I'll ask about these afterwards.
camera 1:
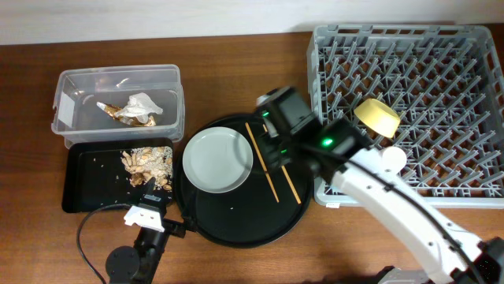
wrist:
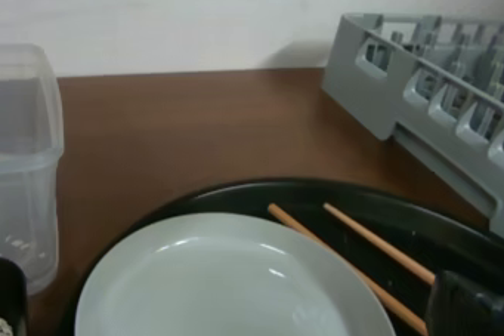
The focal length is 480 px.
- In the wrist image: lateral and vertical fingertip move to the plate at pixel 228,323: right 0.02 metres, down 0.17 metres
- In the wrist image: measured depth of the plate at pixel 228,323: 0.30 metres
